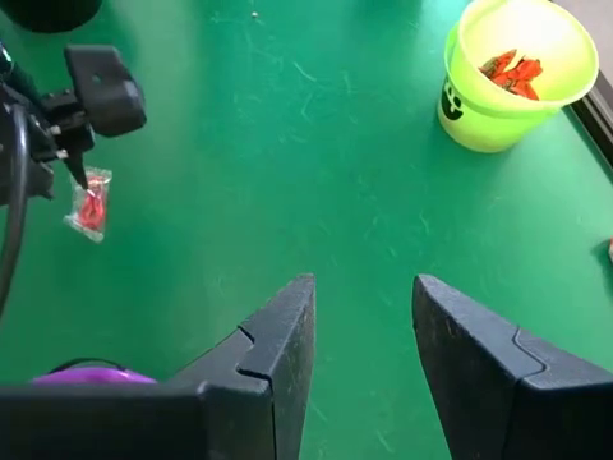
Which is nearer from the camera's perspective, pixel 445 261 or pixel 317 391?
pixel 317 391

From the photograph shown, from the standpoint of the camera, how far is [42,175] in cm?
29.1

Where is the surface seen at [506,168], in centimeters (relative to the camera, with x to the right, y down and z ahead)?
(23.8, -7.4, 47.8)

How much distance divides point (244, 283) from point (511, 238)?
0.292 meters

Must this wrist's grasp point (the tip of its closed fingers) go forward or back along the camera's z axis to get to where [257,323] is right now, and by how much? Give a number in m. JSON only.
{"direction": "back", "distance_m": 0.031}

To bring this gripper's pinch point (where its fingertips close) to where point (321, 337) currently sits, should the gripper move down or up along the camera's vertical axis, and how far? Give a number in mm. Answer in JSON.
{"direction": "down", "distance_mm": 85}

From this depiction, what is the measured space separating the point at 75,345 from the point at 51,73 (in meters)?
0.316

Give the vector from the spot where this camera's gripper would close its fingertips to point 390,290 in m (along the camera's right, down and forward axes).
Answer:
(0.068, 0.043, 0.310)

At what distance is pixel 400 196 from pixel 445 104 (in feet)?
0.399

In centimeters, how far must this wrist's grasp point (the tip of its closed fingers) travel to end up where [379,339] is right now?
30.9

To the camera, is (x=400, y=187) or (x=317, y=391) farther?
(x=400, y=187)

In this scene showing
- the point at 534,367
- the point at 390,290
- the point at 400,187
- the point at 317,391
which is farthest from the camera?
the point at 400,187

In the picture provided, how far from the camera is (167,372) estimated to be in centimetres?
38.2

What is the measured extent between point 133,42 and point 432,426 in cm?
54.2

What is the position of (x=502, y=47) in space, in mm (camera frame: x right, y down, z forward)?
(230, -213, 467)

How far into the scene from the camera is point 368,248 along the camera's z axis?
433 millimetres

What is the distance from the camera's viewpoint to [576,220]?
0.456m

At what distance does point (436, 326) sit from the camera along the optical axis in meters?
0.086

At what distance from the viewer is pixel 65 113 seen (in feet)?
1.067

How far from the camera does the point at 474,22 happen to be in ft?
1.416

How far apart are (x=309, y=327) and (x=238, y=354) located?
0.084 ft

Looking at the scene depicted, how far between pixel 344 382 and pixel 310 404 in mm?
36

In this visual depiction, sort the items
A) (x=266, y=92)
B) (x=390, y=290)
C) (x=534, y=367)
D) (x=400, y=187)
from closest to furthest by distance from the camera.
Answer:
1. (x=534, y=367)
2. (x=390, y=290)
3. (x=400, y=187)
4. (x=266, y=92)

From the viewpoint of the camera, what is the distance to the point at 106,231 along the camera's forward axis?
42.7 cm

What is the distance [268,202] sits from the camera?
0.447 metres

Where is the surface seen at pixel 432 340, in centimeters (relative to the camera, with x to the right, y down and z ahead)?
(2.8, 2.4, 9.0)

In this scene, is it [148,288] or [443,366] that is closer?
[443,366]
